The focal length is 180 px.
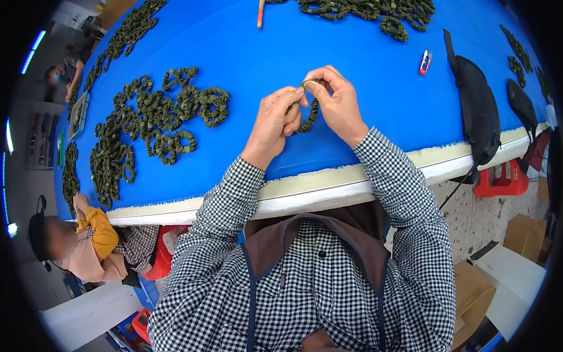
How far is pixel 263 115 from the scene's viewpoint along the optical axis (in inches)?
9.84

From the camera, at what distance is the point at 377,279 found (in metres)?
0.20

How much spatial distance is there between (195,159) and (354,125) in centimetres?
34.8

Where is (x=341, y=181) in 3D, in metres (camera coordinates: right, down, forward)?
(0.109, 0.011, 0.324)

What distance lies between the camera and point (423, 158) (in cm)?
28.1

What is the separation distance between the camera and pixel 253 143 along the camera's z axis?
26.1 centimetres

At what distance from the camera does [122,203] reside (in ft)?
1.53

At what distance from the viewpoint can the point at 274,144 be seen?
0.27 meters

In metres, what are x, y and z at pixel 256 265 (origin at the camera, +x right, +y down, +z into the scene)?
(-0.033, 0.116, 0.217)

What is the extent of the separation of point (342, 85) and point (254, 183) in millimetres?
204

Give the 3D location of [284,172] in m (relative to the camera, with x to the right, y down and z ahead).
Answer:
(0.006, -0.007, 0.342)

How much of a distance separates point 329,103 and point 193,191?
35.5cm

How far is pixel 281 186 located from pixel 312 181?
58mm

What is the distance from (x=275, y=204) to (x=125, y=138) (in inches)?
21.78

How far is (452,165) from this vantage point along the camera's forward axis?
10.14 inches

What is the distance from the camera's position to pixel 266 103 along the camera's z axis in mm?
261

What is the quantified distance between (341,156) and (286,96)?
154mm

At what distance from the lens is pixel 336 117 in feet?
0.77
